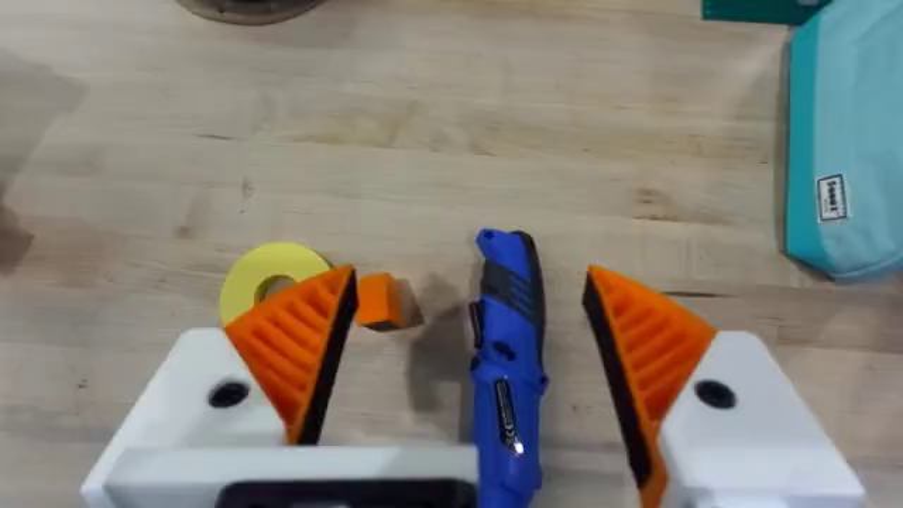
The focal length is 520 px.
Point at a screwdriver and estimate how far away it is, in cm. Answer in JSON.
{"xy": [507, 369], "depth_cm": 35.4}
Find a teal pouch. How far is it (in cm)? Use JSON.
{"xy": [847, 157], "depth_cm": 37.0}
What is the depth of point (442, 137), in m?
0.43
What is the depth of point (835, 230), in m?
0.37
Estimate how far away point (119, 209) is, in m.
0.42
